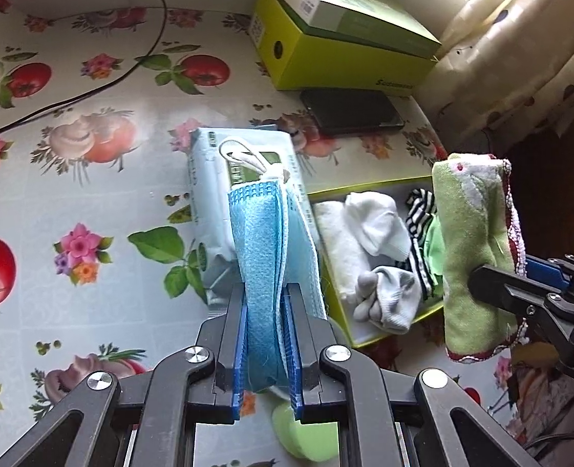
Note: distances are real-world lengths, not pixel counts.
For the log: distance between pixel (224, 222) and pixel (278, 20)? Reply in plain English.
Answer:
About 11.6 inches, straight-line.
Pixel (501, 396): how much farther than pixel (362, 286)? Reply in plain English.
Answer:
By about 3.2 inches.
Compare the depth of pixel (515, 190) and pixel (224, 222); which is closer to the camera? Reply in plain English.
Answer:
Pixel (224, 222) is closer to the camera.
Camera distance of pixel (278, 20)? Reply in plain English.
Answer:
13.6 inches.
